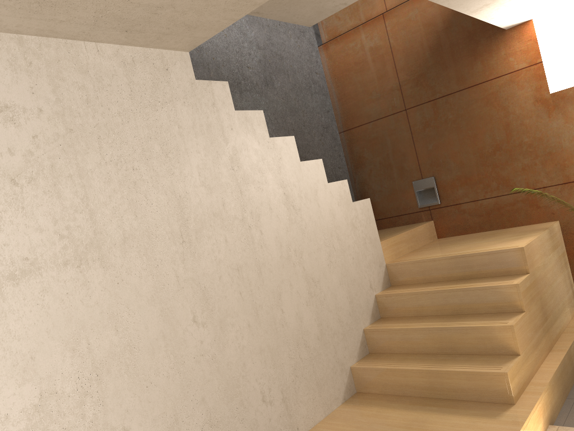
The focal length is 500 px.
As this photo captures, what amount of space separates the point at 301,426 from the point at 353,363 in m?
0.65

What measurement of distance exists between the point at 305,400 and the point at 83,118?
2.02 metres

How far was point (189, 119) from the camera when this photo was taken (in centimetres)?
273

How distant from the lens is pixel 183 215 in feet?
8.50

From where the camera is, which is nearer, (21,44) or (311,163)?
(21,44)

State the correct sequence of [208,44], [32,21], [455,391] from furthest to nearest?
[208,44], [455,391], [32,21]

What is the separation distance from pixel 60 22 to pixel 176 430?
1.90 meters

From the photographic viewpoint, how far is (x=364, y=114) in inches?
197

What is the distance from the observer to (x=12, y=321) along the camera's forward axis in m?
1.91

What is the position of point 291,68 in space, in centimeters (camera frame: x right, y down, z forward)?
(4, -142, 481)

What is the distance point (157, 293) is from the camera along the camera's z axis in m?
2.40

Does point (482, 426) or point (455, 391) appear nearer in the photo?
point (482, 426)

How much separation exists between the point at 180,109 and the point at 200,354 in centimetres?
130

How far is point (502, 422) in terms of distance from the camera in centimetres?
255

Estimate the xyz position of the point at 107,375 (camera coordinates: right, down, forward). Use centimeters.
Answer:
(-78, 69, 215)

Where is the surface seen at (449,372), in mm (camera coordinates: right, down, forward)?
(955, 926, 2927)

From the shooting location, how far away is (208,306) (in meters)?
2.61

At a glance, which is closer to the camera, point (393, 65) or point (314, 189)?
point (314, 189)

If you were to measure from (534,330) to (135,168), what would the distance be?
8.50 ft

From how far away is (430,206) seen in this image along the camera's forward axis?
4.69m

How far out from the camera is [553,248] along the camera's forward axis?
3759 millimetres

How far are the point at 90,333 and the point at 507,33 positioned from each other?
12.5ft

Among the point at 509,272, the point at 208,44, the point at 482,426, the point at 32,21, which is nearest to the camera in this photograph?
the point at 32,21
